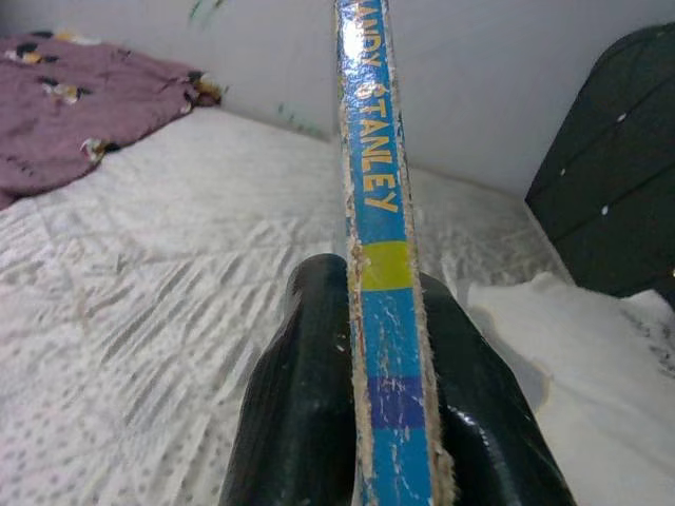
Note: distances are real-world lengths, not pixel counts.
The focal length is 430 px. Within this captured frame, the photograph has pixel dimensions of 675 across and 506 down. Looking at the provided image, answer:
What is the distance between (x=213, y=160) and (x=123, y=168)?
0.21 metres

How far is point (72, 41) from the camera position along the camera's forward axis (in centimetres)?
132.3

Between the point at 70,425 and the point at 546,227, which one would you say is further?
the point at 546,227

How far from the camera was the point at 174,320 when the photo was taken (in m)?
0.59

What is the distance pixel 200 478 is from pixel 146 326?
0.23m

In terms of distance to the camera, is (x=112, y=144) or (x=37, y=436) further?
(x=112, y=144)

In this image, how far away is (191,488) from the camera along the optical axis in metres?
0.42

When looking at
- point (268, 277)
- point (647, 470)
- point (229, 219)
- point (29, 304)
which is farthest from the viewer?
point (229, 219)

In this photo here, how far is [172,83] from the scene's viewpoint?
1308mm

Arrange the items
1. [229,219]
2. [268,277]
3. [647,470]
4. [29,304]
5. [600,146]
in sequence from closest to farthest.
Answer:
1. [647,470]
2. [29,304]
3. [268,277]
4. [229,219]
5. [600,146]

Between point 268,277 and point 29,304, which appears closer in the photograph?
point 29,304

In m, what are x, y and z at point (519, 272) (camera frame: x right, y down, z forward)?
(0.411, 0.047, 0.969)

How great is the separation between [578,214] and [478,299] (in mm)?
539

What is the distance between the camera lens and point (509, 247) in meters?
1.06

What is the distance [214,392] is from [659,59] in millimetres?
1096

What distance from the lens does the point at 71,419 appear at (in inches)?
17.54

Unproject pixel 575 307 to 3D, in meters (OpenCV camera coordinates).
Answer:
(0.338, 0.079, 0.608)

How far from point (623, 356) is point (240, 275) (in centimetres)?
54.6

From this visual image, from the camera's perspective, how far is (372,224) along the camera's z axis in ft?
0.21

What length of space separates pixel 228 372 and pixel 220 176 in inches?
22.36

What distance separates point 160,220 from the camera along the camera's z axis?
2.575 feet

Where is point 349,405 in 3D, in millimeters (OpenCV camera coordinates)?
(2, 22, 62)

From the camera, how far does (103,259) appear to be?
661mm
